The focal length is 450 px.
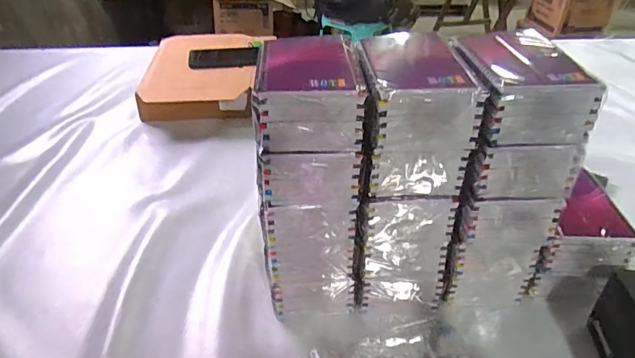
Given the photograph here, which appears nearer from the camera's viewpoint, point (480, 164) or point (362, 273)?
point (480, 164)

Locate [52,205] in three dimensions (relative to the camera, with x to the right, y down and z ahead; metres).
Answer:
(-0.394, 0.040, 0.667)

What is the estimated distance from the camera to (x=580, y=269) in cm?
49.6

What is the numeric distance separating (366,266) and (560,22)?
6.597 feet

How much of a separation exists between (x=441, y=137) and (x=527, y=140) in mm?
77

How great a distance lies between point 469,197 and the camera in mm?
434

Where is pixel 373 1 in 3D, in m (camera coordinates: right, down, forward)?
(0.248, -0.789, 2.005)

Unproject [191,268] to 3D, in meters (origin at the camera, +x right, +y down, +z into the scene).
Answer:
(-0.163, 0.115, 0.581)

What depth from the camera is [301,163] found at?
0.40 meters

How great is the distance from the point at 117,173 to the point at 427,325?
54.1cm

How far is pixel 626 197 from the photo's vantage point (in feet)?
2.39

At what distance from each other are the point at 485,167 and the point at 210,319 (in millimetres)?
343

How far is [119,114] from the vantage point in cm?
87.8

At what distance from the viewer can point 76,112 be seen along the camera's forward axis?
904 millimetres

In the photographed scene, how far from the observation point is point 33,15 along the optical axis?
1630 mm

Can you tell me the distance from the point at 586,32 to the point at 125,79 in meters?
2.04

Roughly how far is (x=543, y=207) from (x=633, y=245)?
0.12 metres

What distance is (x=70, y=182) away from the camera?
716mm

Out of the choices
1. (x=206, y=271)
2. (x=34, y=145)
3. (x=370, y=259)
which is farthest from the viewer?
(x=34, y=145)

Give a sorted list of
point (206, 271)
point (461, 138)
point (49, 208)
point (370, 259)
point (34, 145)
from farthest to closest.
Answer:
point (34, 145) → point (49, 208) → point (206, 271) → point (370, 259) → point (461, 138)

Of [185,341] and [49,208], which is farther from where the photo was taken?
[49,208]

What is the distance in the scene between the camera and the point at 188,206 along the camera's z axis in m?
0.68

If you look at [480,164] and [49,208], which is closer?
[480,164]
